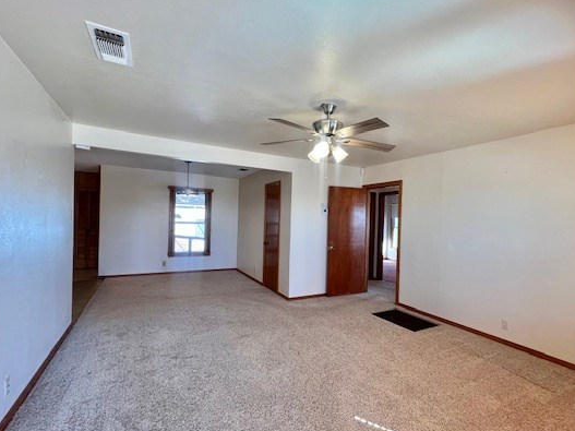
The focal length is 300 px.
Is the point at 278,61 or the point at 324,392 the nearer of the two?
the point at 278,61

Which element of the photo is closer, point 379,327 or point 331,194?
point 379,327

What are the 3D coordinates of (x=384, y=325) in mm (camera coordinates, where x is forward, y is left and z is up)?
(3867, -1321, -1486)

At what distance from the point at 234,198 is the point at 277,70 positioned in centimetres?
585

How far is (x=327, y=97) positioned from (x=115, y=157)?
15.6ft

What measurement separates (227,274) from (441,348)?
5045 millimetres

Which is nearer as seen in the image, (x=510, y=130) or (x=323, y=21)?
(x=323, y=21)

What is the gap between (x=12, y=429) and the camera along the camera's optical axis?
1986 mm

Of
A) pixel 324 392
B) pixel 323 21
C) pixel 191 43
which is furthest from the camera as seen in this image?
pixel 324 392

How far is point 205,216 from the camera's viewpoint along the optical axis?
7412 mm

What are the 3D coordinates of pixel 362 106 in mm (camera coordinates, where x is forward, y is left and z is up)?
(2619, -685, 974)

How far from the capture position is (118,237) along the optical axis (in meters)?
6.70

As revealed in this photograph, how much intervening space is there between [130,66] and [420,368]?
350 centimetres

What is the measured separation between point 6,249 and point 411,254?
4.60 m

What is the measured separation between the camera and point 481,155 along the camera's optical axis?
3.60 meters

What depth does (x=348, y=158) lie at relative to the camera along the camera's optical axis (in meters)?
4.93

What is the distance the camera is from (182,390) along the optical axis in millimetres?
2400

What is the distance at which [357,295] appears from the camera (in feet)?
17.8

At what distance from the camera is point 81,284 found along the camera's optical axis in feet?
19.8

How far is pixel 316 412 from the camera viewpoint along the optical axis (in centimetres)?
209

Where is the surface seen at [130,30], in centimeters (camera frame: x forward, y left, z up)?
(175, 88, 105)

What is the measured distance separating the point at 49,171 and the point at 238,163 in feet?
7.51

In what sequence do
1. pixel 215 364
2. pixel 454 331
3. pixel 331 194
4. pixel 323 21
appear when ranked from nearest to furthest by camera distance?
pixel 323 21 < pixel 215 364 < pixel 454 331 < pixel 331 194
